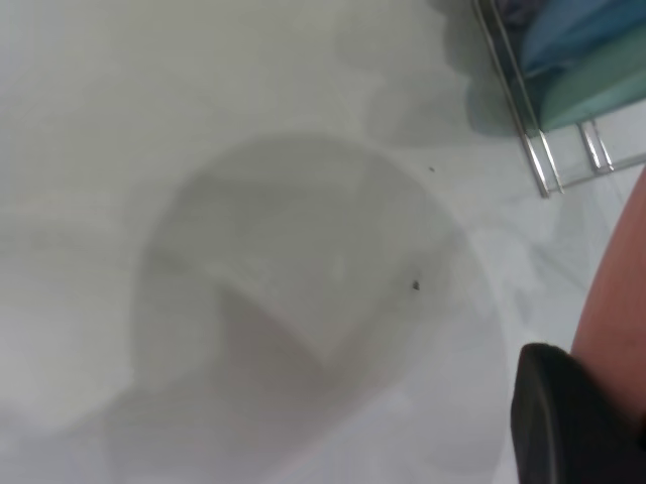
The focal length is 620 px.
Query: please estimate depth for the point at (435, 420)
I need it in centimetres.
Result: approximately 28.6cm
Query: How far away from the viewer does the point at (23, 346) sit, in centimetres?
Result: approximately 17.4cm
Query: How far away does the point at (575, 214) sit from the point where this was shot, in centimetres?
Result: approximately 42.3cm
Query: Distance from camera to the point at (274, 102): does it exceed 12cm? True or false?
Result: true
